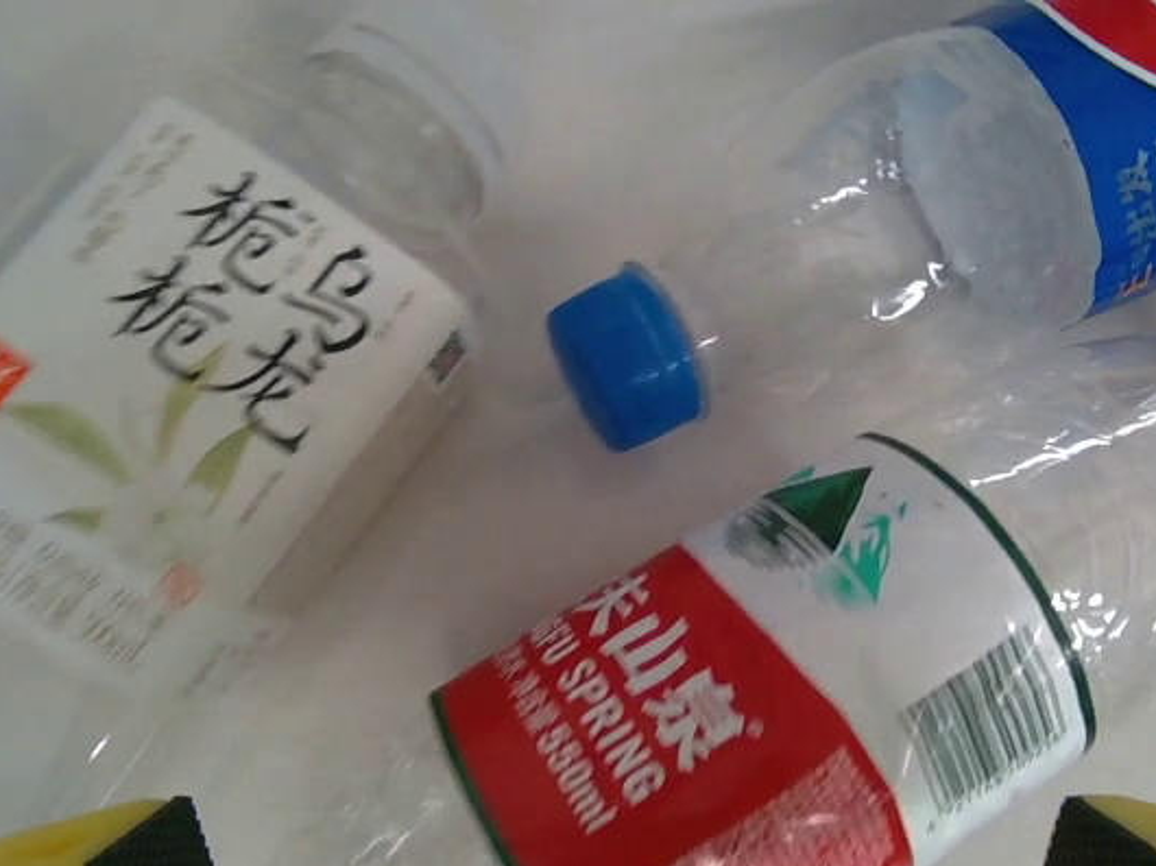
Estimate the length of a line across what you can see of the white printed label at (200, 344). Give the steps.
Actual size ≈ 7.9 cm
Endpoints: (8, 627), (309, 186)
Size in pixels = √((309 - 8)² + (627 - 186)²) = 534 px
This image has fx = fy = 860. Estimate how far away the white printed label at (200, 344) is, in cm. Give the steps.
Distance = focal length × actual size / size in pixels = 860 × 7.9 / 534 = 12.7 cm
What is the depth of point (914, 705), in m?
0.127
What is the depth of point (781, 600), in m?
0.131
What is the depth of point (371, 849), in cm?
12.4
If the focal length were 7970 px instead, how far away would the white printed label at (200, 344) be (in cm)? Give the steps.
Distance = focal length × actual size / size in pixels = 7970 × 7.9 / 534 = 117.9 cm
